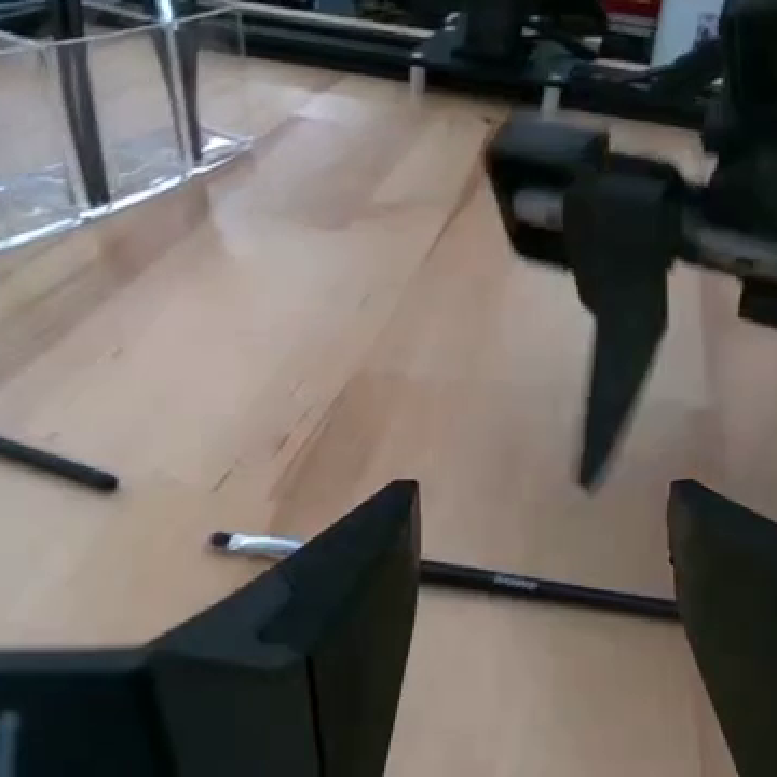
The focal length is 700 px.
To point the jaws dead-on at the brush at (458,573), how much should they move horizontally and vertically in the tool frame, in m? Format: JSON Count right and up as positive. -> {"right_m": -0.017, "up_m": -0.059}
Determine if the end effector, advanced 0.05 meters along its pointing direction, would still be short of the brush at (458,573). Format: JSON -> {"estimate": true}
